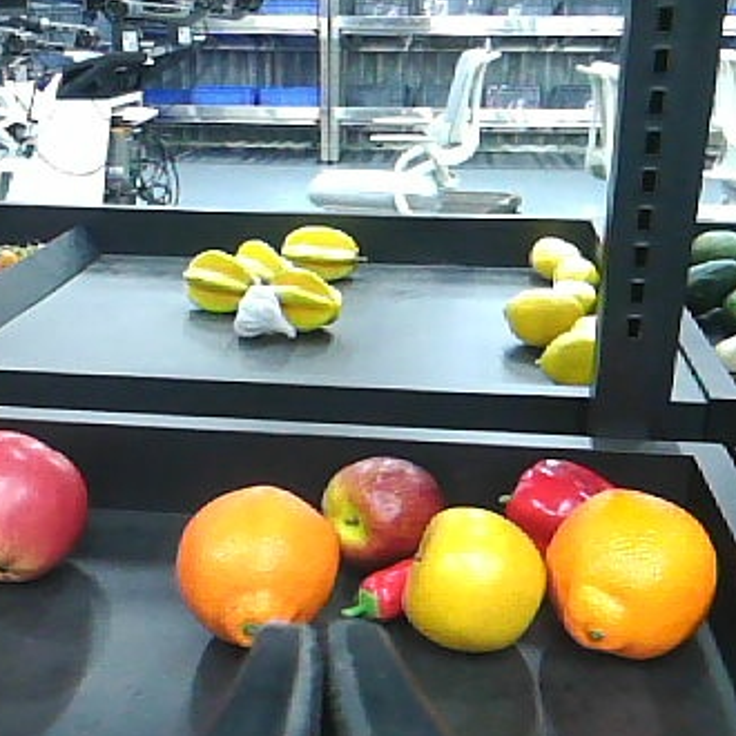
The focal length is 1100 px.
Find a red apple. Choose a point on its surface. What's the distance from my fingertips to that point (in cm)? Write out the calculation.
Where the fingertips would meet: pixel (327, 699), depth ≈ 12.0 cm
Red apple: pixel (7, 518), depth ≈ 66.9 cm
Ahead = object depth - fingertip depth = 66.9 - 12.0 = 54.9 cm
Right of the fingertips ≈ -19.3 cm
Down from the fingertips ≈ 2.7 cm
Straight-line distance = sqrt(ahead^2 + right^2 + down^2) = sqrt(54.9^2 + (-19.3)^2 + 2.7^2) = 58.3 cm
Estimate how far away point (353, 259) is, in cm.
143.2
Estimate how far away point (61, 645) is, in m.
0.644
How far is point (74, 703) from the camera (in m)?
0.590
